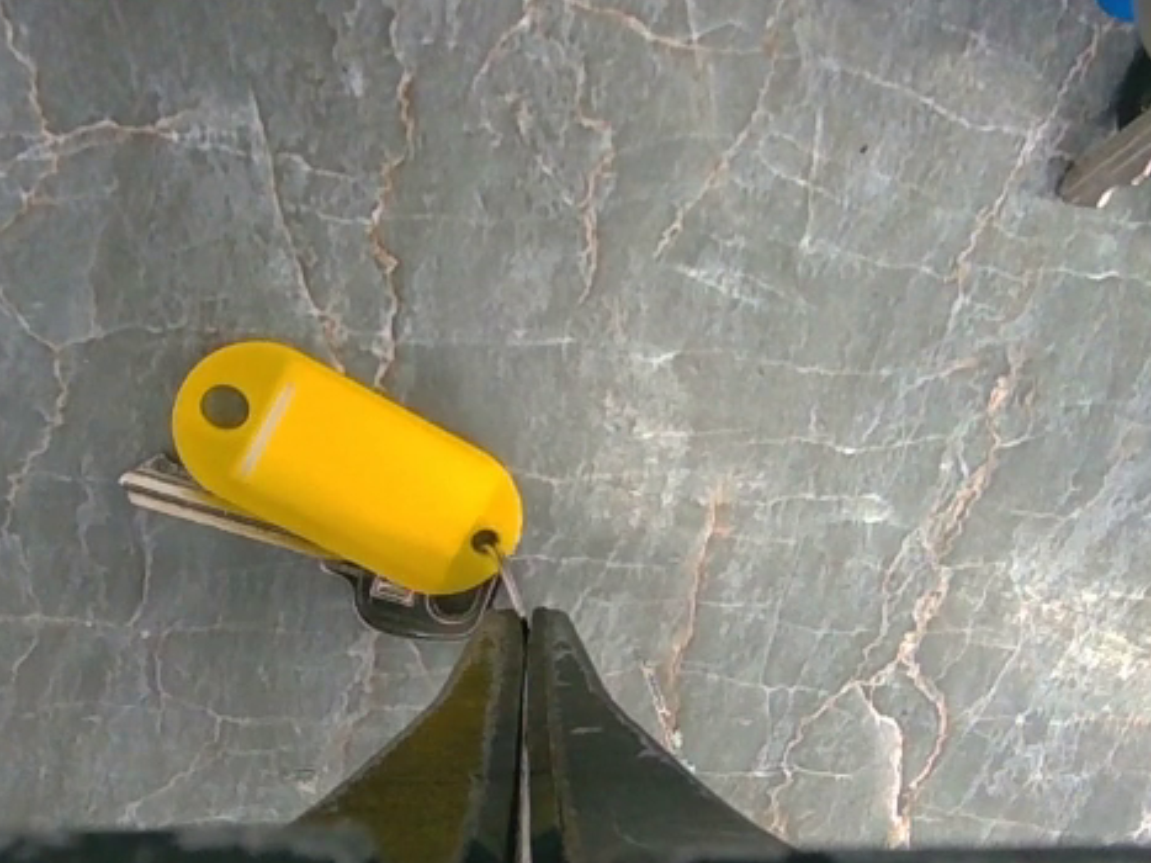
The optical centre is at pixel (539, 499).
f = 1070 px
Operator: Tell me the x, y and z of the yellow tag as seen from the camera, in cm, with x right, y down, z forward.
Robot: (-2.9, -0.7, 13.2)
